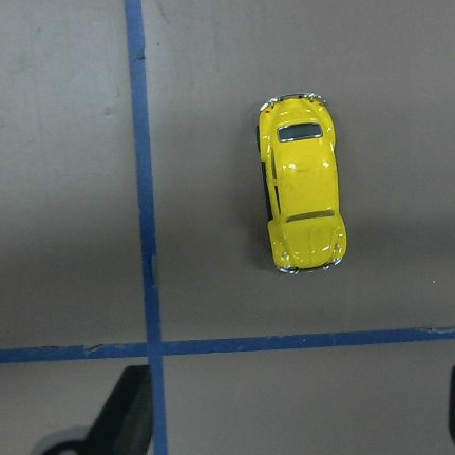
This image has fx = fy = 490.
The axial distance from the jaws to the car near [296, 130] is 0.126 metres.
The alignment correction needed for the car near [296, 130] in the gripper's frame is 0.009 metres to the right and 0.086 metres up.
